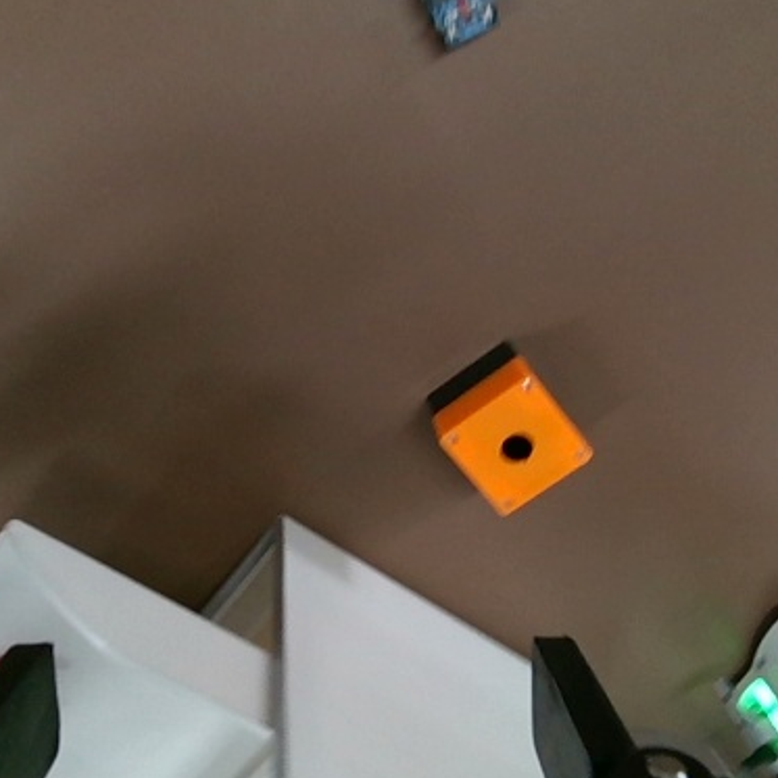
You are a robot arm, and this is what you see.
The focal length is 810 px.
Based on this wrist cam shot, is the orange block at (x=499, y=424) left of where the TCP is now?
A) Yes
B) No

B) No

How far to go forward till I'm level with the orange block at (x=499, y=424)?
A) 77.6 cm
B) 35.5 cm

B) 35.5 cm

